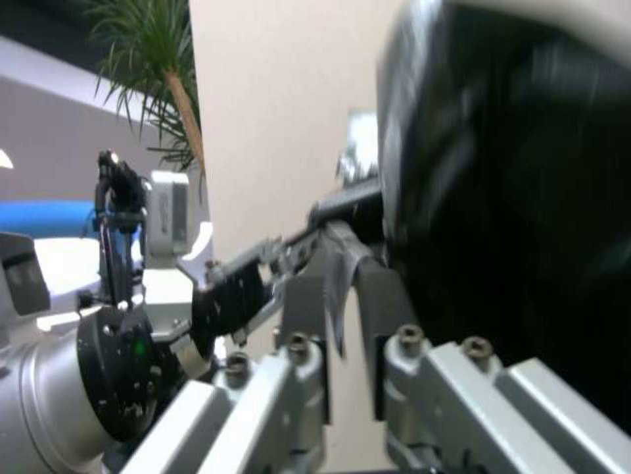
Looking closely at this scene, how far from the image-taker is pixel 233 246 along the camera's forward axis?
0.672 meters

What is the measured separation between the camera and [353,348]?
0.469 metres
